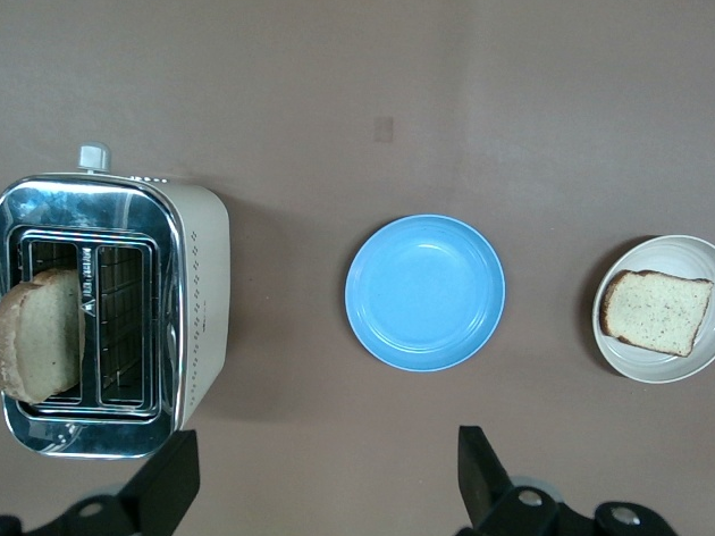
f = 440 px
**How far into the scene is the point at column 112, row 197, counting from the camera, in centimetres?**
Estimated at 34.8 cm.

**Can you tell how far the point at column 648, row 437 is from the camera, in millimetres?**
615 mm.

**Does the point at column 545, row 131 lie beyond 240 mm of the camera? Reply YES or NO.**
YES

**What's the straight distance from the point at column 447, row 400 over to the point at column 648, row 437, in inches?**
roughly 11.8 in

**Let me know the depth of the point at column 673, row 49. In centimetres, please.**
The camera is 53.1 cm from the point at column 673, row 49.

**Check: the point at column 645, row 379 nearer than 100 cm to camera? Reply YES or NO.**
YES

